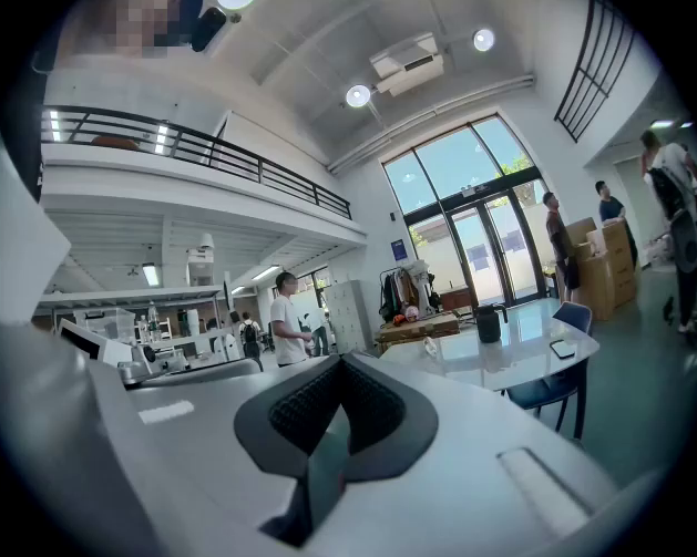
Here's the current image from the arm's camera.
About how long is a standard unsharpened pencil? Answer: A standard unsharpened pencil is about 19 centimetres long.
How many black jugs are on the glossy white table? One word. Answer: One
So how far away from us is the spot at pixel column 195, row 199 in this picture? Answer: about 1.15 meters
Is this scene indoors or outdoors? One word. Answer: Indoors
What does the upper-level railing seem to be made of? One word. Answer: Metal
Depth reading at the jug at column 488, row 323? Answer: about 0.73 meters
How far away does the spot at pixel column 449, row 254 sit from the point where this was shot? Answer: about 3.29 meters
